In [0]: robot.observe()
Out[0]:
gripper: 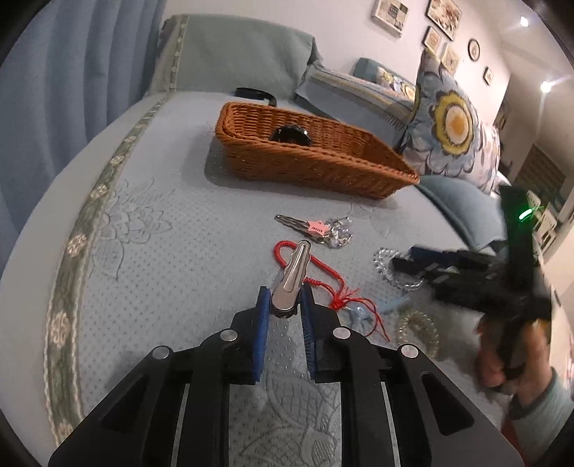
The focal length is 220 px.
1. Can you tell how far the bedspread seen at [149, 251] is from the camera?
15.8 centimeters
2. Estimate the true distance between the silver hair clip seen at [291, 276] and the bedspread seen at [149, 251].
11.9 centimeters
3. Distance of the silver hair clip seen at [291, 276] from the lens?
13.7 centimeters
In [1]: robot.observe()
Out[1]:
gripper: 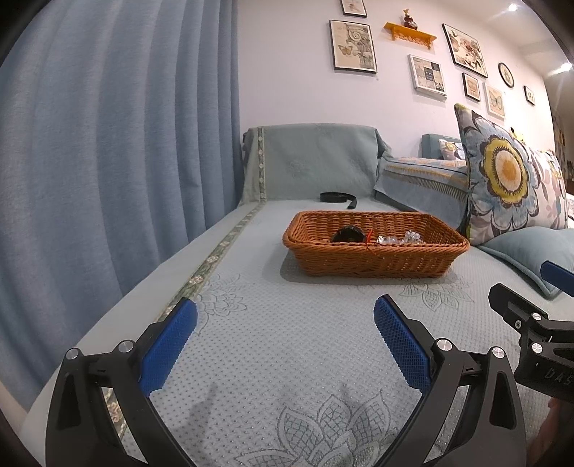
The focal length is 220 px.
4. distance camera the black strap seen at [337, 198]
107.7 centimeters
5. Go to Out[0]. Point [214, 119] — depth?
44.1 centimeters
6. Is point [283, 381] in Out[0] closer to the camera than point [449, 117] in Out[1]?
yes
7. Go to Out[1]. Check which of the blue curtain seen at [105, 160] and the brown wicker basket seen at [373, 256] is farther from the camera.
the blue curtain
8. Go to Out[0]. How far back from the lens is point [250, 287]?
16.1 centimeters
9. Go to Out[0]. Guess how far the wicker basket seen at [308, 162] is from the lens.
24.2 centimeters
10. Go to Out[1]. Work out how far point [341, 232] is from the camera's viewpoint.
35.9 centimeters
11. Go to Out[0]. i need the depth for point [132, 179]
22.0 centimeters
